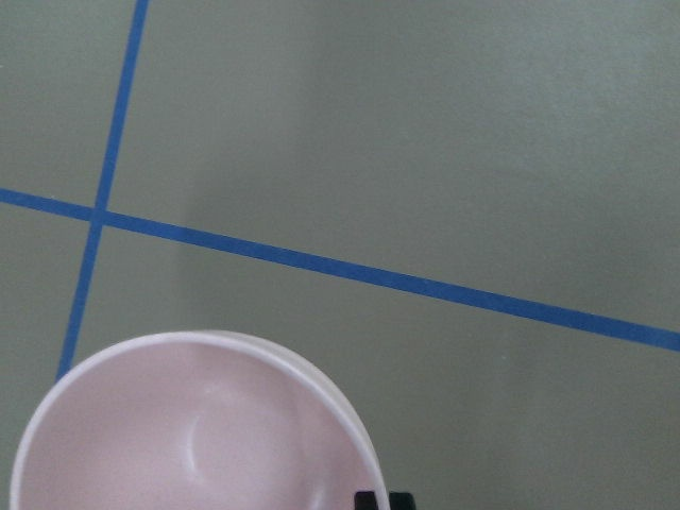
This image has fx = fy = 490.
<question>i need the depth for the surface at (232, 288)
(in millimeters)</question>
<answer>~319 millimeters</answer>
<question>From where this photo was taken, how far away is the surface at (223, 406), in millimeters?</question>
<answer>~210 millimeters</answer>
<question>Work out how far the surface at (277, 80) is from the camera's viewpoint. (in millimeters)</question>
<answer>~323 millimeters</answer>
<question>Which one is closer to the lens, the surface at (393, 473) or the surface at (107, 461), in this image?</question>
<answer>the surface at (107, 461)</answer>
